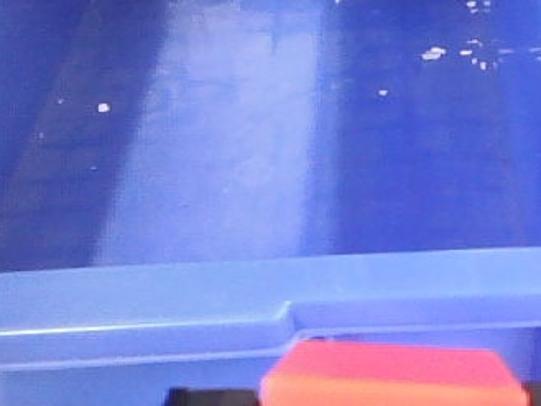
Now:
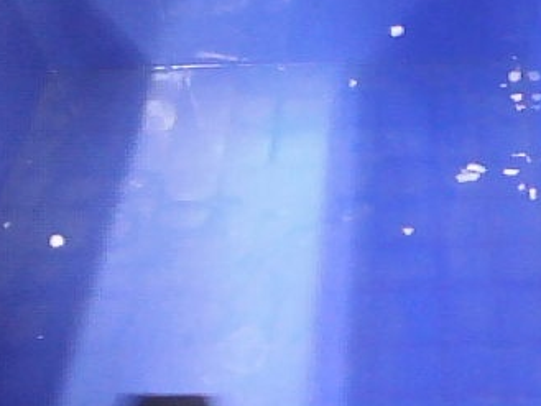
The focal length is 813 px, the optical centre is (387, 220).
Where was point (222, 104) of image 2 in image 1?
[231, 18]
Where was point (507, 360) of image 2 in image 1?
[462, 168]
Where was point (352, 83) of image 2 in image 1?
[337, 0]
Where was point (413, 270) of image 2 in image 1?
[388, 117]
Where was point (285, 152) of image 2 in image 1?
[283, 46]
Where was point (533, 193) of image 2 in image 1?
[483, 65]
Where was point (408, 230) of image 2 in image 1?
[383, 92]
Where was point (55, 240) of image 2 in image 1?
[102, 107]
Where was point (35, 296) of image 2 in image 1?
[87, 144]
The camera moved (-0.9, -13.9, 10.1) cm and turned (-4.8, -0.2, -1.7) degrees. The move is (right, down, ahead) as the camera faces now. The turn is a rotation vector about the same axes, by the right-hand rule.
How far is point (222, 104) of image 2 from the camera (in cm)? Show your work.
Match in image 1: (231, 18)
Lens distortion: small
Corrected for the turn = (231, 18) rotated by (4.8, 0.2, 1.7) degrees = (237, -61)
Parallax in y = -61 − 104 = -165 px
Pixels from centre = -61 − 220 = -281 px
Depth = (focal length × move down − pixels from centre × move ahead) / parallax = (813 × (-13.9) − (-281) × 10.1) / (-165) = (-11300.7 − (-2838.1)) / (-165) = -8462.6 / (-165) = 51.3 cm
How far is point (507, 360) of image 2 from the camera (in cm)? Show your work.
Match in image 1: (462, 168)
Lens distortion: small
Corrected for the turn = (462, 168) rotated by (4.8, 0.2, 1.7) degrees = (468, 101)
Parallax in y = 101 − 360 = -259 px
Pixels from centre = 101 − 220 = -119 px
Depth = (focal length × move down − pixels from centre × move ahead) / parallax = (813 × (-13.9) − (-119) × 10.1) / (-259) = (-11300.7 − (-1201.9)) / (-259) = -10098.8 / (-259) = 39.0 cm
